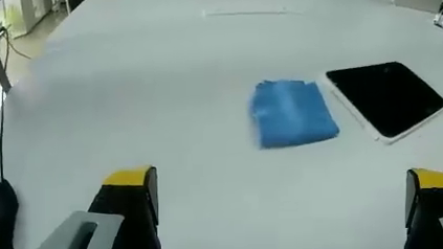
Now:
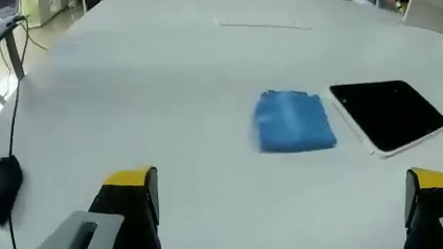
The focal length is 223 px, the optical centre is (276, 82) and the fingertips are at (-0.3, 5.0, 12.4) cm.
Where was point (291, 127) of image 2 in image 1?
[291, 119]
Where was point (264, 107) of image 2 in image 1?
[261, 99]
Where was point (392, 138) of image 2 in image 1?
[394, 123]
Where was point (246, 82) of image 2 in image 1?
[240, 74]
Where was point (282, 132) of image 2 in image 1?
[282, 125]
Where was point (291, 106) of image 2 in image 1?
[289, 96]
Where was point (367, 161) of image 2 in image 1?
[370, 149]
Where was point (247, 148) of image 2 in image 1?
[247, 143]
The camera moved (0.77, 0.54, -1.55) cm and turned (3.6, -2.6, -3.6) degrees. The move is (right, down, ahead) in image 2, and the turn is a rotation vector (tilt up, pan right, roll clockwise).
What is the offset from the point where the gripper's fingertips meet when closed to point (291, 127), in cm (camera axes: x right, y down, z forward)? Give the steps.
In image 1: (291, 119)
Lens distortion: small
With the camera's turn undone = (291, 119) rotated by (-3.6, 2.6, 3.6) degrees = (299, 135)
Parallax in x = 299 − 291 = 8 px, too small to triangulate
Depth ≈ 27.6 cm
Right of the camera = (x − centre x) × depth ÷ focal length = (291 − 276) × 27.6 ÷ 223 = 1.9 cm
Down from the camera = (y − centre y) × depth ÷ focal length = (127 − 82) × 27.6 ÷ 223 = 5.6 cm
From the fingertips = (right, down, depth) − fingertips = (1.9, 5.6, 27.6) − (-0.3, 5.0, 12.4) = (2.2, 0.6, 15.2) cm
Is that point where the fingertips would close? no
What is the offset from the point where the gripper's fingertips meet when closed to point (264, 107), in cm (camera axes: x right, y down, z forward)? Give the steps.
In image 1: (261, 99)
Lens distortion: small
With the camera's turn undone = (261, 99) rotated by (-3.6, 2.6, 3.6) degrees = (270, 112)
Parallax in x = 270 − 264 = 6 px, too small to triangulate
Depth ≈ 30.5 cm
Right of the camera = (x − centre x) × depth ÷ focal length = (264 − 276) × 30.5 ÷ 223 = -1.6 cm
Down from the camera = (y − centre y) × depth ÷ focal length = (107 − 82) × 30.5 ÷ 223 = 3.4 cm
From the fingertips = (right, down, depth) − fingertips = (-1.6, 3.4, 30.5) − (-0.3, 5.0, 12.4) = (-1.3, -1.6, 18.1) cm
Is that point where the fingertips would close? no
